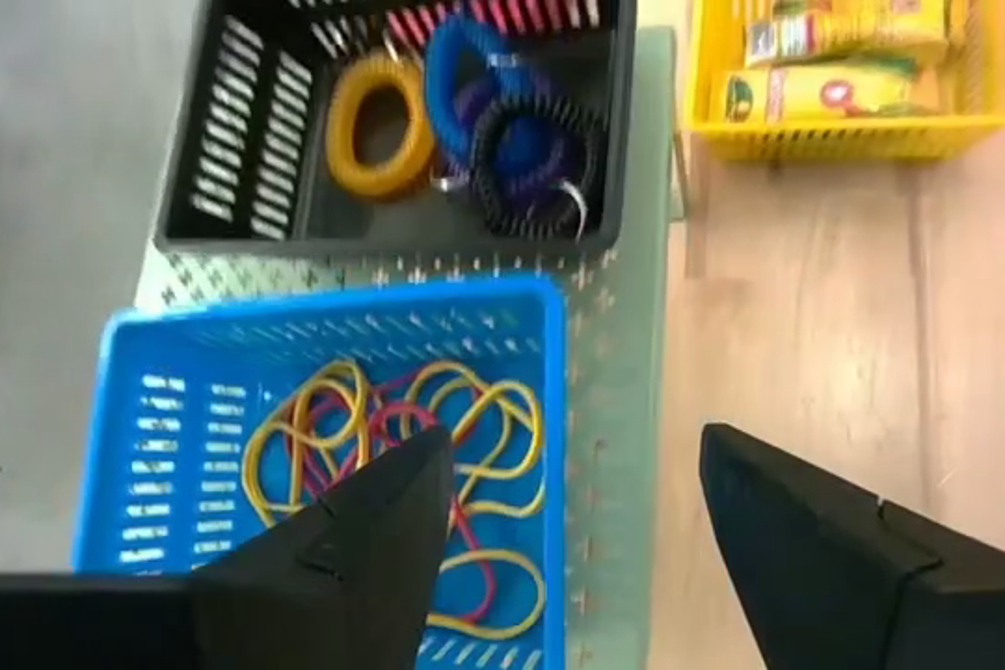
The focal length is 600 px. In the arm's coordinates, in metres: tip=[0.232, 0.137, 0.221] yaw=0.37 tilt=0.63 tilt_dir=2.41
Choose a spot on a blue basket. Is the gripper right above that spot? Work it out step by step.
Blue basket: at (203, 365)
Spot straight below the gripper: (643, 453)
Gap right in the image ≈ -0.158 m
Gap up in the image ≈ 0.032 m
Image right, in the arm's axes = (cos(yaw), sin(yaw)) = (cos(0.37), sin(0.37)) = (0.932, 0.362)
Image up, in the arm's axes = (-sin(yaw), cos(yaw)) = (-0.362, 0.932)
Move = gap right × image right + gap up × image up = -0.158 × (0.932, 0.362) + 0.032 × (-0.362, 0.932) = (-0.159, -0.027) m
Target = tip + move = (0.232, 0.137) + (-0.159, -0.027) = (0.073, 0.110) m
Distance to move = √((-0.159)² + (-0.027)²) = 0.161 m
Lined up (within 0.02 m)? 0.161 ≥ 0.02, so no
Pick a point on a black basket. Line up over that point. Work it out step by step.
Black basket: at (255, 201)
Spot straight below the gripper: (643, 453)
Gap right in the image ≈ -0.142 m
Gap up in the image ≈ 0.096 m
Image right, in the arm's axes = (cos(yaw), sin(yaw)) = (cos(0.37), sin(0.37)) = (0.932, 0.362)
Image up, in the arm's axes = (-sin(yaw), cos(yaw)) = (-0.362, 0.932)
Move = gap right × image right + gap up × image up = -0.142 × (0.932, 0.362) + 0.096 × (-0.362, 0.932) = (-0.167, 0.038) m
Target = tip + move = (0.232, 0.137) + (-0.167, 0.038) = (0.065, 0.175) m
Distance to move = √((-0.167)² + 0.038²) = 0.171 m
Lined up before the move (within 0.02 m)? 0.171 ≥ 0.02, so no
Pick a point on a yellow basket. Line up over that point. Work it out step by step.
Yellow basket: at (996, 82)
Spot straight below the gripper: (643, 453)
Gap right in the image ≈ 0.160 m
Gap up in the image ≈ 0.176 m
Image right, in the arm's axes = (cos(yaw), sin(yaw)) = (cos(0.37), sin(0.37)) = (0.932, 0.362)
Image up, in the arm's axes = (-sin(yaw), cos(yaw)) = (-0.362, 0.932)
Move = gap right × image right + gap up × image up = 0.160 × (0.932, 0.362) + 0.176 × (-0.362, 0.932) = (0.085, 0.222) m
Target = tip + move = (0.232, 0.137) + (0.085, 0.222) = (0.317, 0.359) m
Distance to move = √(0.085² + 0.222²) = 0.238 m
Lined up before the move (within 0.02 m)? 0.238 ≥ 0.02, so no
